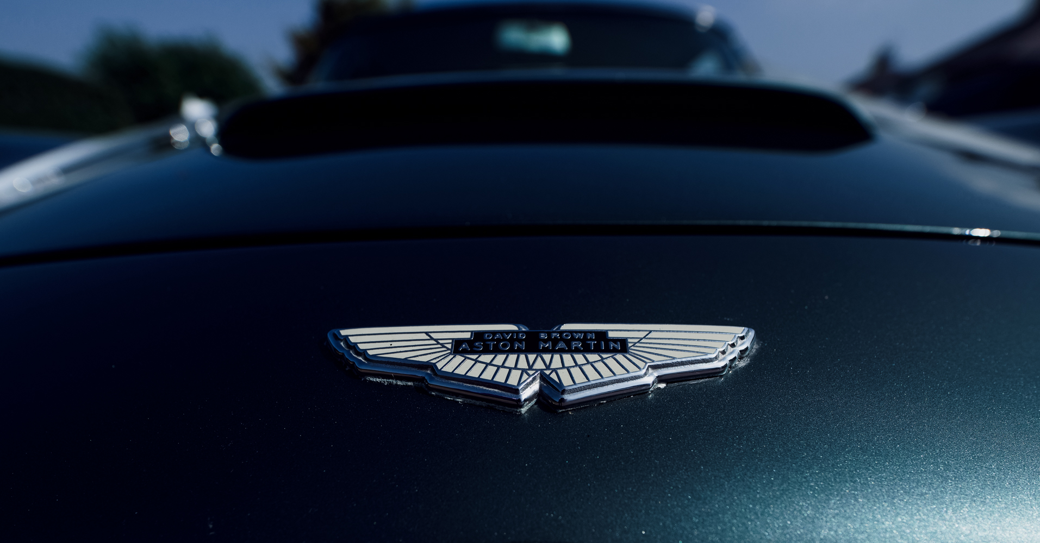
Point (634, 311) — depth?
242 mm
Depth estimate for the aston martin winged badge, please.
223 mm
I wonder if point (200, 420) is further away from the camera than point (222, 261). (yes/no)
No
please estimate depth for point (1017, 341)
244 mm
